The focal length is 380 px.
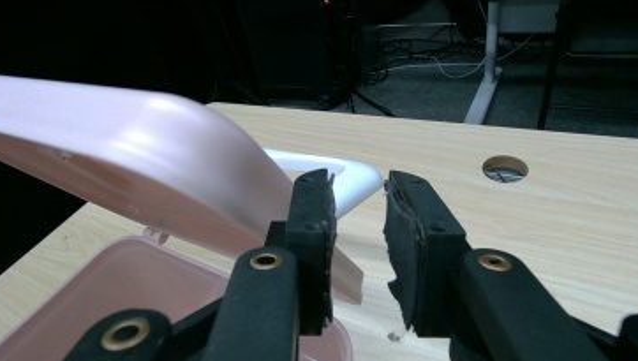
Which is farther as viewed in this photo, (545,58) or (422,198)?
(545,58)

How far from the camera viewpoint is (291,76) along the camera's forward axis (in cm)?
178.6

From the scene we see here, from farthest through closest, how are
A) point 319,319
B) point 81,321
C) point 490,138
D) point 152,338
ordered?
point 490,138 > point 81,321 > point 319,319 > point 152,338

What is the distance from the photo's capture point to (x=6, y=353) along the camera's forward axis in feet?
0.830

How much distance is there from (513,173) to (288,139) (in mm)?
315

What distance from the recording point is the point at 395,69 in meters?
2.016

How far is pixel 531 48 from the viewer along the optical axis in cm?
186.9

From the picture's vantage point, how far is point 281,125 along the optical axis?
626 millimetres

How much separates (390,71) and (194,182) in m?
2.056

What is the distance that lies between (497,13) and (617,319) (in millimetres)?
1468

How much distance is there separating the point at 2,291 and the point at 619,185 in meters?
0.719

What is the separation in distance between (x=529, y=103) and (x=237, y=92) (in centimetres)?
124.7

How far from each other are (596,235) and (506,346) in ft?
1.268

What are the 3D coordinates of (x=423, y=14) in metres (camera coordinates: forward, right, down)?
(2.114, 0.586, -0.925)

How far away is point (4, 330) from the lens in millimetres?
428

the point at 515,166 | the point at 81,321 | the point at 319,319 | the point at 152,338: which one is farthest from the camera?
the point at 515,166

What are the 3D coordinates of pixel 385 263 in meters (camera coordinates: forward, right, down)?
(0.383, 0.066, 0.083)

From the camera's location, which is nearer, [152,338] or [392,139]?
[152,338]

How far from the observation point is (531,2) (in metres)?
1.397

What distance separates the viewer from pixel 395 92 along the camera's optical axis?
1.846 m

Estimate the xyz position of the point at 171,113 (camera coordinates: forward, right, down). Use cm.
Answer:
(8.6, -3.3, -1.5)

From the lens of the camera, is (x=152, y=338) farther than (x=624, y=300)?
No

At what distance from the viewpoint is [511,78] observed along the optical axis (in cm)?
171.8
